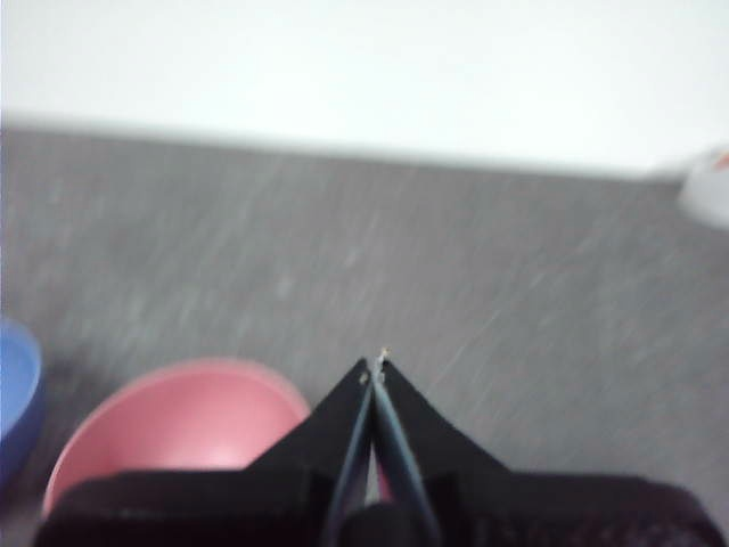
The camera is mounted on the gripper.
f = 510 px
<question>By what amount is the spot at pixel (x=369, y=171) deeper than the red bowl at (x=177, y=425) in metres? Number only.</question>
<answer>0.408</answer>
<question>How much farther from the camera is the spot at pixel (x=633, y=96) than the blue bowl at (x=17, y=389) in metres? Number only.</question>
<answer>0.339</answer>
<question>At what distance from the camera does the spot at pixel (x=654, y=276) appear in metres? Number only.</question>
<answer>0.589</answer>
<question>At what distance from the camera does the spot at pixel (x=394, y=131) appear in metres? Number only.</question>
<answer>0.791</answer>
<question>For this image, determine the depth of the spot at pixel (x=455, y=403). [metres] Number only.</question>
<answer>0.432</answer>
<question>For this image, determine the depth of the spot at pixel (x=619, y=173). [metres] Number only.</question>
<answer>0.796</answer>
